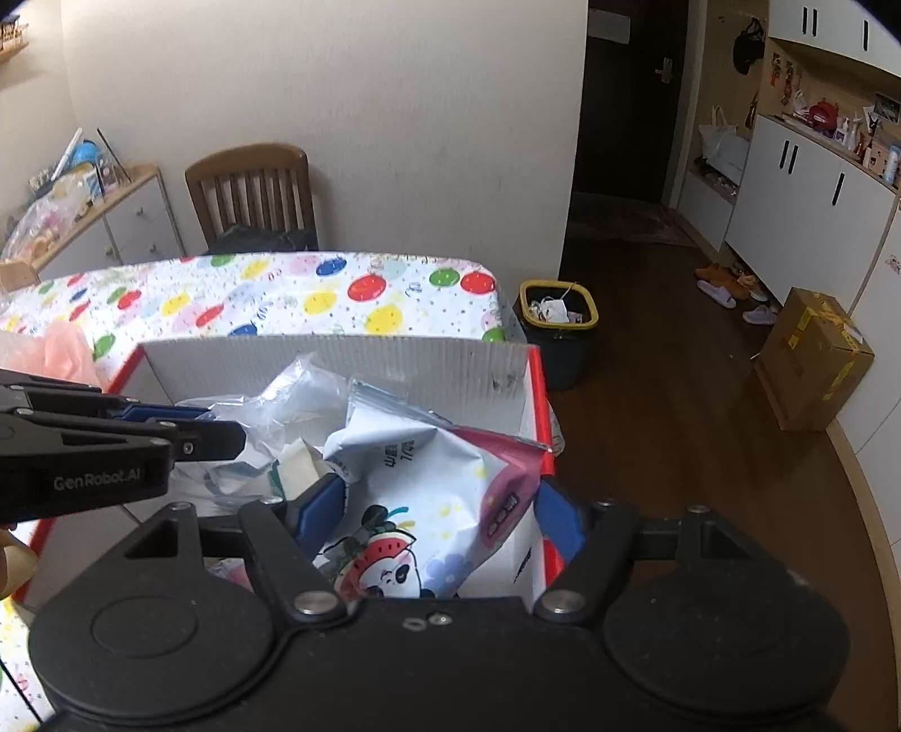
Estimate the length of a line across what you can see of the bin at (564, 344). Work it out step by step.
Actual span ≈ 30.7 cm
Edges: (543, 279), (582, 373)
Apparent span = √((582 - 543)² + (373 - 279)²) = 102 px
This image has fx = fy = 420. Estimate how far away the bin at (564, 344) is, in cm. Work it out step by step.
Distance = focal length · actual span / apparent span = 420 · 30.7 / 102 = 126.4 cm
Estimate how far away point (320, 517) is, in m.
0.115
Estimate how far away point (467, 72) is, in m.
0.824
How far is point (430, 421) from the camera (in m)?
0.136
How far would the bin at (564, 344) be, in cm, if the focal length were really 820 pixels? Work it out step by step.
Distance = focal length · actual span / apparent span = 820 · 30.7 / 102 = 246.8 cm
